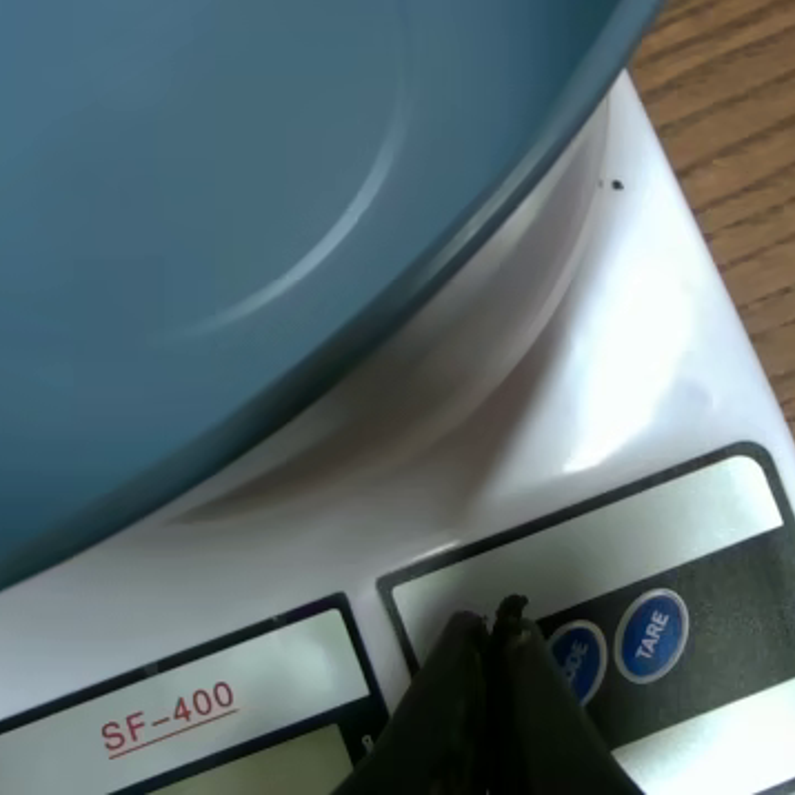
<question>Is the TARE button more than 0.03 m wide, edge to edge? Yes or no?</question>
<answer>No.</answer>
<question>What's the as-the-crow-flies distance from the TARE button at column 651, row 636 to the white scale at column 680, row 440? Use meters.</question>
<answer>Roughly 0.032 m.</answer>
